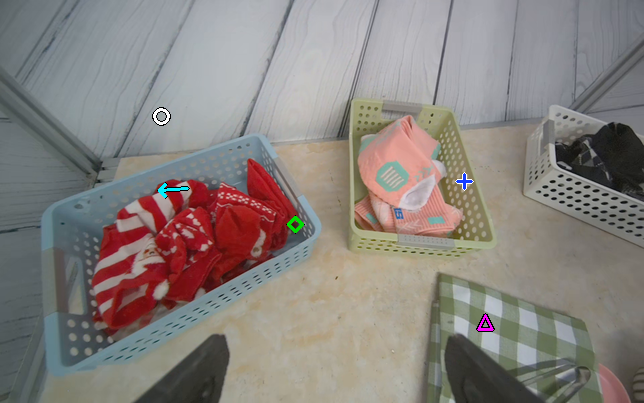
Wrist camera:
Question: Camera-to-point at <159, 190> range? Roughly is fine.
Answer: The point at <159, 190> sits about 0.33 metres away.

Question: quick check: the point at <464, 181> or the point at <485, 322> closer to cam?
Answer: The nearer one is the point at <485, 322>.

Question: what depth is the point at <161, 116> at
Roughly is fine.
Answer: Somewhere near 0.42 metres.

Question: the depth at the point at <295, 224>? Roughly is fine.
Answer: 0.37 metres from the camera.

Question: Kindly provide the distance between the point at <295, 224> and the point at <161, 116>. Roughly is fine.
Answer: About 0.32 metres, straight-line.

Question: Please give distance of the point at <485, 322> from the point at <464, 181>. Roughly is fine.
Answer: approx 0.21 metres

